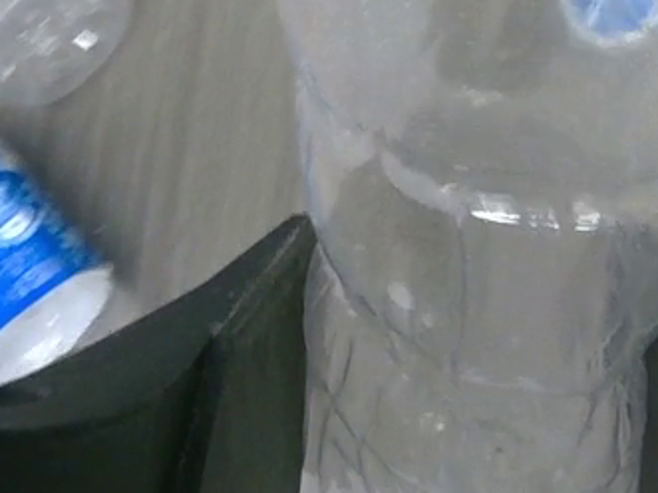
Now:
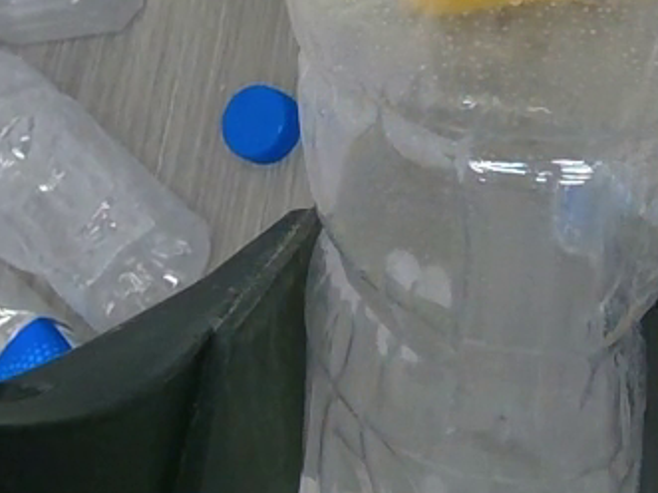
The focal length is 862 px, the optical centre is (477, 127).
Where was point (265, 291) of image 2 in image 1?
on the gripper
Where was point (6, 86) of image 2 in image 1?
out of view
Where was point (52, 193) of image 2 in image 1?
out of view
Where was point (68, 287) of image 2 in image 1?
out of view
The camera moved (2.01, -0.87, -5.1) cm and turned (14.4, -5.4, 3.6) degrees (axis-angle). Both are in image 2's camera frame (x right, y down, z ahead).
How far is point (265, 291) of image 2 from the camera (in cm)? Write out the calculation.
In image 1: it moves with the camera, so can't triangulate
Estimated depth: about 10.9 cm
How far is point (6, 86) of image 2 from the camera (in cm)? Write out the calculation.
In image 1: out of view, so can't triangulate
Estimated depth: about 34.2 cm
